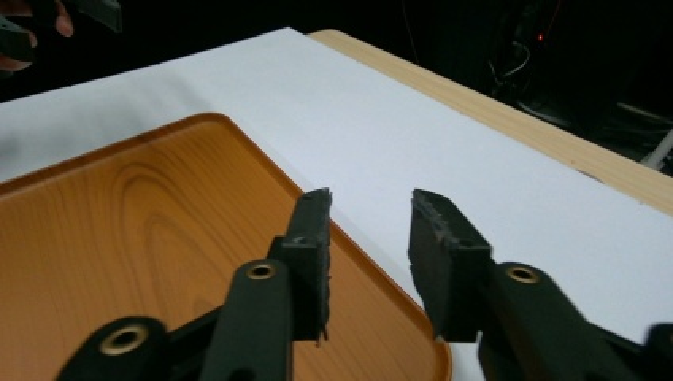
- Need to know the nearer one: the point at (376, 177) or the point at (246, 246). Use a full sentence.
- Of the point at (376, 177) and the point at (246, 246), the shallower in depth is the point at (246, 246).
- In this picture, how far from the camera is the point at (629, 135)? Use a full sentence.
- From where the picture was taken, the point at (629, 135) is about 150.3 cm away.
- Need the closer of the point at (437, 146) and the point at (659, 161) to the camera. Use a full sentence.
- Comparing the point at (437, 146) with the point at (659, 161), the nearer to the camera is the point at (437, 146).
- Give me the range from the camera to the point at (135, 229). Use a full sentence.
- The distance between the lens and the point at (135, 229) is 30.0 cm.
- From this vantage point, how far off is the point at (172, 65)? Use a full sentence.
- The picture puts the point at (172, 65) at a depth of 54.4 cm.
